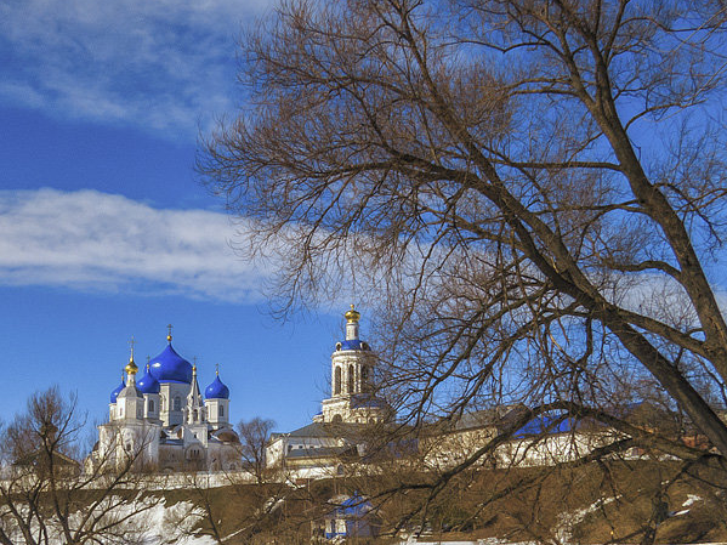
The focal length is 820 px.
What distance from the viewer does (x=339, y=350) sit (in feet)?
34.2

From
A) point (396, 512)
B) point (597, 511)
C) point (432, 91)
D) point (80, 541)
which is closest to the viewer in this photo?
point (432, 91)

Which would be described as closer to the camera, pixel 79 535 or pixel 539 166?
pixel 539 166

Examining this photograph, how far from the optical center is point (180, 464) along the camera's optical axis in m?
73.5

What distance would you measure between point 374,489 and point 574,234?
414 centimetres

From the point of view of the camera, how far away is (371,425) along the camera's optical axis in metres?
9.95

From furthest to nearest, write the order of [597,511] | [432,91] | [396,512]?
1. [597,511]
2. [396,512]
3. [432,91]

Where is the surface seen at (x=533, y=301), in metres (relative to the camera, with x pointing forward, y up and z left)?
(9.01, -0.32, -1.78)

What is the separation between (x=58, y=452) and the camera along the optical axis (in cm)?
2150

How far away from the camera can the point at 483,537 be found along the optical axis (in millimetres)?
29093

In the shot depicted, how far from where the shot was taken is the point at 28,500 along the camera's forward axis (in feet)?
67.1

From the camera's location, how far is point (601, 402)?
10.2 m

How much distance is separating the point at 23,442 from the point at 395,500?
46.8ft

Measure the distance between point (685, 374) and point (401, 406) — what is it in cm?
341

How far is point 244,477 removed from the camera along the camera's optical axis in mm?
49207

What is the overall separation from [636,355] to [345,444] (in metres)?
3.94

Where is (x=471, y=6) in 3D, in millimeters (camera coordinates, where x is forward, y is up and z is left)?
(9926, 3090, -1227)

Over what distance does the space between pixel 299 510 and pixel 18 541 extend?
31062 millimetres

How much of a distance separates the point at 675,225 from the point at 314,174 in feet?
13.5

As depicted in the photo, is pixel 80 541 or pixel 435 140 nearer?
pixel 435 140

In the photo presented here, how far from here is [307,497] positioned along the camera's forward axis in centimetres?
1167

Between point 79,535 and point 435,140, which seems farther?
point 79,535

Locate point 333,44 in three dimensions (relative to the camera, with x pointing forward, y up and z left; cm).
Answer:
(890, 243, 34)
